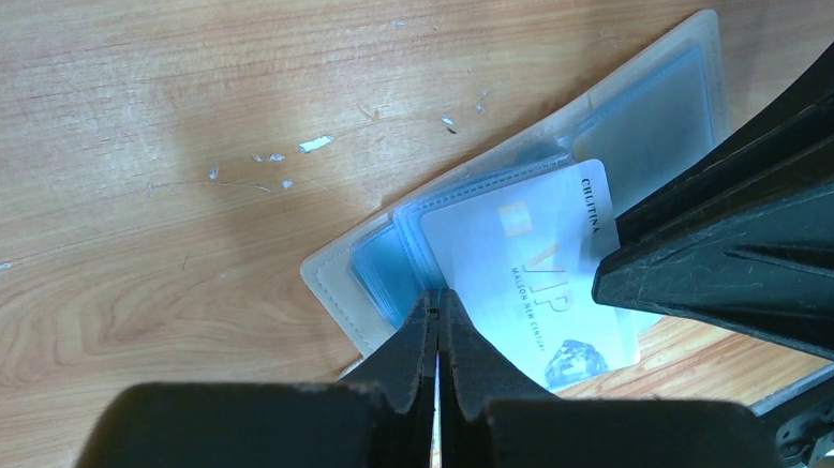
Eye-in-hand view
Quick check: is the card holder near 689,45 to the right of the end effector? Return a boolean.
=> True
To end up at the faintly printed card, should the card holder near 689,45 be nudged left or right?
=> left
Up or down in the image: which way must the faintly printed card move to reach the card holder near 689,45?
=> up
